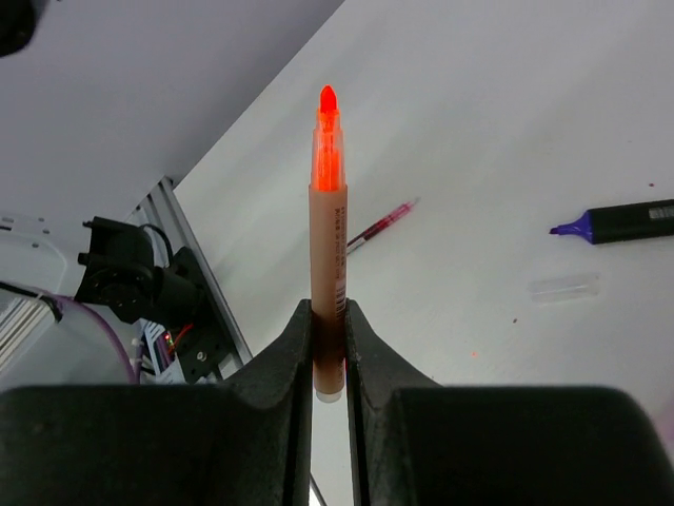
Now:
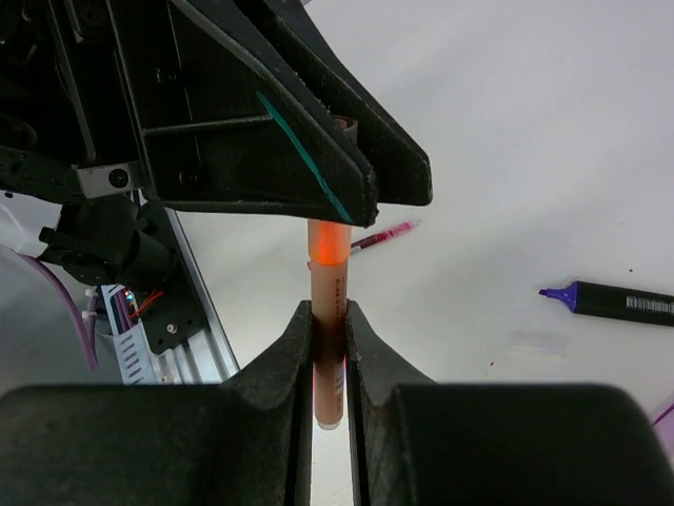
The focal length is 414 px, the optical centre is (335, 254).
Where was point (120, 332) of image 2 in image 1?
[161, 371]
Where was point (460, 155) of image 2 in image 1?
[447, 128]
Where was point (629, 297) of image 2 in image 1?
[652, 211]
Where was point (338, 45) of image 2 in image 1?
[325, 73]
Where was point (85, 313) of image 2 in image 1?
[133, 360]
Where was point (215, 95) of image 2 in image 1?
moved
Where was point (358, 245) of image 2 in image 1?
[361, 237]
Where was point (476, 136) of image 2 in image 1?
[460, 107]
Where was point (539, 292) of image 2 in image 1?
[550, 232]
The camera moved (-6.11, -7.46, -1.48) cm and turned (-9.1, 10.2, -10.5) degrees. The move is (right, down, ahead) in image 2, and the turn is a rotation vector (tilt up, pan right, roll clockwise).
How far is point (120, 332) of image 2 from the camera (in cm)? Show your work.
Match in image 1: (161, 371)
Lens distortion: small
With the camera's turn undone = (161, 371) rotated by (9.1, -10.2, 10.5) degrees = (58, 268)
Parallax in y = 268 - 332 = -64 px
Pixels from centre = 268 - 254 = 14 px
Depth = (focal length · move down - pixels from centre · move ahead) / parallax = (414 · (-7.46) - 14 · (-1.48)) / (-64) = (-3088.44 - (-20.72)) / (-64) = -3067.72 / (-64) = 47.9 cm
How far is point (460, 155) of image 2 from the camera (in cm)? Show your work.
Match in image 1: (447, 128)
Lens distortion: small
With the camera's turn undone = (447, 128) rotated by (9.1, -10.2, 10.5) degrees = (403, 75)
Parallax in y = 75 - 155 = -80 px
Pixels from centre = 75 - 254 = -179 px
Depth = (focal length · move down - pixels from centre · move ahead) / parallax = (414 · (-7.46) - (-179) · (-1.48)) / (-80) = (-3088.44 - 264.92) / (-80) = -3353.36 / (-80) = 41.9 cm
